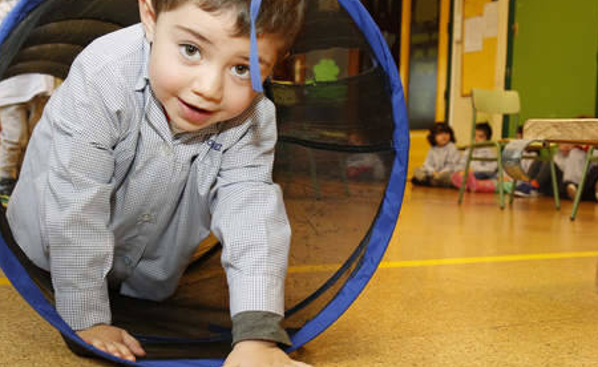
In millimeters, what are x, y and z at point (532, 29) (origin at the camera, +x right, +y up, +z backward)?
(1814, 1205, -5417)

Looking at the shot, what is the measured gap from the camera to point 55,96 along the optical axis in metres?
1.01

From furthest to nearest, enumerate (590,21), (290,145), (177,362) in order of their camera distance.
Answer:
1. (590,21)
2. (290,145)
3. (177,362)

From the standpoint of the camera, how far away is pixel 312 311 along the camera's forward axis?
1132 millimetres

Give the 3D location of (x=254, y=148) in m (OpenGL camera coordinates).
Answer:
(-0.07, 0.06, -1.06)

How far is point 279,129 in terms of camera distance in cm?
135

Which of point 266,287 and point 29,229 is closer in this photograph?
point 266,287

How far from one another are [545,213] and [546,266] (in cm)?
186

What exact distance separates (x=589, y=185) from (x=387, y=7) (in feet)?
10.6

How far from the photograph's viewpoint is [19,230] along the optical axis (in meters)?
1.16

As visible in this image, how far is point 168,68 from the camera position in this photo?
0.91 metres

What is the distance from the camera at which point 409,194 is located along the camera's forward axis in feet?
15.5

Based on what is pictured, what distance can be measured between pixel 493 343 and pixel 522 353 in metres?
0.05

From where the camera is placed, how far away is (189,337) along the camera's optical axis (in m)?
1.09

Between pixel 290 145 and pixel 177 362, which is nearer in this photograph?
pixel 177 362

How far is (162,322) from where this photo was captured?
116 centimetres

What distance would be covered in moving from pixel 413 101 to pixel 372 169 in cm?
595

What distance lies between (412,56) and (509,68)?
1421 millimetres

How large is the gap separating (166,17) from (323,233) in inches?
21.6

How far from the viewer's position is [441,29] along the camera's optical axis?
21.2 ft

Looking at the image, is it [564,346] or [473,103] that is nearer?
[564,346]

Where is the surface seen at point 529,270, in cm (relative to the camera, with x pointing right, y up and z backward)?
(61, -23, -187)

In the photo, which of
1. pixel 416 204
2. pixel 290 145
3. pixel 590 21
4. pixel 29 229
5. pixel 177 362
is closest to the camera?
pixel 177 362
